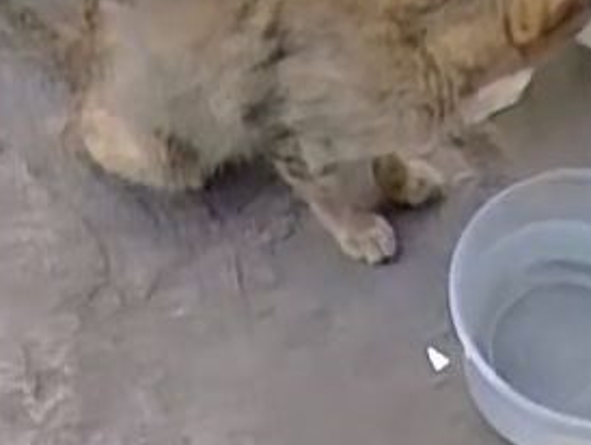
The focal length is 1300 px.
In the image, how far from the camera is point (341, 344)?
0.719 metres

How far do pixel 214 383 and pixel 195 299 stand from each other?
0.066 m

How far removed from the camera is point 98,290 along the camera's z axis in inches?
29.92

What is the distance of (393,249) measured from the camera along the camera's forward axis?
0.775 meters

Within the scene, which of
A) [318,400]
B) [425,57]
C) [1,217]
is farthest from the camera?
[1,217]

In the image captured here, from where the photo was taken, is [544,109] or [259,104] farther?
[544,109]

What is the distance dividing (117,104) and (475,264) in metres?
0.229

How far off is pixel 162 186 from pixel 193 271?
0.055 m

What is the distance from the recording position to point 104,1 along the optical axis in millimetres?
722

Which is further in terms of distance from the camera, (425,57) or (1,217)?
(1,217)

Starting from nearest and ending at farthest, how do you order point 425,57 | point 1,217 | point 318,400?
point 425,57 → point 318,400 → point 1,217

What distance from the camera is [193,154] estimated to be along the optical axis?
2.402ft

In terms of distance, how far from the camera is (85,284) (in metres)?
0.760

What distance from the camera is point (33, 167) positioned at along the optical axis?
80.1 centimetres

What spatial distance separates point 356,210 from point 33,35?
0.245m

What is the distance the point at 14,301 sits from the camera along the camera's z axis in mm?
750

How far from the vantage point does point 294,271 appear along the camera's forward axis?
76.2 centimetres

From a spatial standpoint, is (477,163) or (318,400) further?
(477,163)

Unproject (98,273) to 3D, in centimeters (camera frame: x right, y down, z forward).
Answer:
(-11.6, 3.0, 76.7)

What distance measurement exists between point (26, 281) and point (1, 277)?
0.018 metres

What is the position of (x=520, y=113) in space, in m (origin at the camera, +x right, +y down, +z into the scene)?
(0.134, -0.065, 0.778)

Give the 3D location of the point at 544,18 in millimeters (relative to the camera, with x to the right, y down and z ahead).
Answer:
(116, -95, 611)
